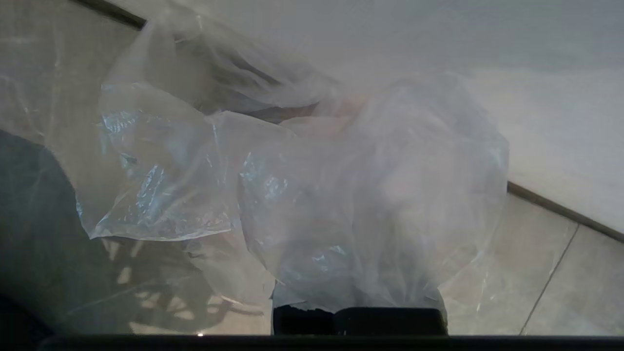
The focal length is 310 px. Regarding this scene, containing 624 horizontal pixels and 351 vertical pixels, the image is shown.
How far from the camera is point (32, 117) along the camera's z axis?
0.394m

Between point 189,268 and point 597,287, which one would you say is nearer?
point 189,268

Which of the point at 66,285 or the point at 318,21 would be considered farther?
the point at 66,285

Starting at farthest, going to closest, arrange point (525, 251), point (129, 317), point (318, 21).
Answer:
point (525, 251) > point (129, 317) > point (318, 21)

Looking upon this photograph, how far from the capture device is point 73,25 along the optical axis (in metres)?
0.384

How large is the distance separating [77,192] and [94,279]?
0.126 metres

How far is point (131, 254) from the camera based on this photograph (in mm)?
441

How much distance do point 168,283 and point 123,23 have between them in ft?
1.159

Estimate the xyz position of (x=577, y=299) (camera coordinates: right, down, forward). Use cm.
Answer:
(49.6, 22.8, 58.4)

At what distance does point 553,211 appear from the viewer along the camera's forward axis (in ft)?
1.789

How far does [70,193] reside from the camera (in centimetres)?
41.6

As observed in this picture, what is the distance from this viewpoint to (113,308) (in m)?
0.450

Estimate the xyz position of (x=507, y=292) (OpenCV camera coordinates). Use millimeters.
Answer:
(345, 205, 556)

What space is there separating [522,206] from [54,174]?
70.3 cm

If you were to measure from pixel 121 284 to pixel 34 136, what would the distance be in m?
0.225

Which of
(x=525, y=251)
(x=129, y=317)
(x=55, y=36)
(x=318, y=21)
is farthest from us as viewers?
(x=525, y=251)

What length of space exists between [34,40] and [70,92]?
0.225 ft

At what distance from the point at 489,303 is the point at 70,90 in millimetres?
719

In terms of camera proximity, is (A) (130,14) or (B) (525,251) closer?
(A) (130,14)

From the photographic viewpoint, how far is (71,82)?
394 mm

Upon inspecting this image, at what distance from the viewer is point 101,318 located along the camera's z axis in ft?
1.478

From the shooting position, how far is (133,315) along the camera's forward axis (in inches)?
17.98

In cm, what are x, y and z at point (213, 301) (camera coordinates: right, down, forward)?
(-14.8, 18.3, 46.7)
